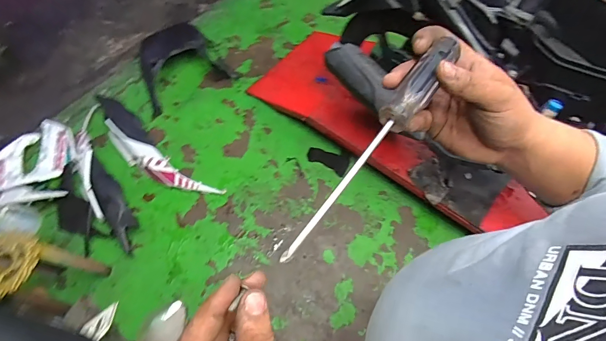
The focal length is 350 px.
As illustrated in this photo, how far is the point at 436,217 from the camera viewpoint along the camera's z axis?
1449mm

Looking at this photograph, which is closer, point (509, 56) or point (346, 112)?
point (509, 56)

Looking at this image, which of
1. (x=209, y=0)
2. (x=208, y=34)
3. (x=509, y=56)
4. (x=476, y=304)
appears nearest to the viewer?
(x=476, y=304)

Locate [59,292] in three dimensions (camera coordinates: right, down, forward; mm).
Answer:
(-977, 487, 1389)

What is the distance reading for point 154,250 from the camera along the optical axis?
1443 millimetres

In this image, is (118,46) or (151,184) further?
(118,46)

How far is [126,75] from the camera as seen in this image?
195.2 centimetres

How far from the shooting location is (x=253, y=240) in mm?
1460

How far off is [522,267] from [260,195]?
1350mm

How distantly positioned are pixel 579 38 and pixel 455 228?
0.77 m

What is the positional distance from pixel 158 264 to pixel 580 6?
166.1 centimetres

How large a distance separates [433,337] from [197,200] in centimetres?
139.5

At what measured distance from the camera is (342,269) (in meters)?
1.40

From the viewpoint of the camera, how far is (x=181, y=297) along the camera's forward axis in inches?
54.80

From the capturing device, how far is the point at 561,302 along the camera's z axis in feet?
0.68

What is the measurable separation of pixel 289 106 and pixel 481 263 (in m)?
1.42

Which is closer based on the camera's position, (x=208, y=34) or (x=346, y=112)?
(x=346, y=112)

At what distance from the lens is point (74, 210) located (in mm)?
1562

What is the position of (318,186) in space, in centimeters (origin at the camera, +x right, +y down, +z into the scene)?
(7.1, 7.1, 156.9)

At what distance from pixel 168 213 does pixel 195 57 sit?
84.3cm

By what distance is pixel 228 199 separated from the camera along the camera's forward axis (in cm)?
153.9

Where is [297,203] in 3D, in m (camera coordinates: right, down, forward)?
(-0.026, 0.144, 1.531)

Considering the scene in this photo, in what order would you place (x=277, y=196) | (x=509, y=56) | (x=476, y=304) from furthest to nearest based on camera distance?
(x=277, y=196) → (x=509, y=56) → (x=476, y=304)
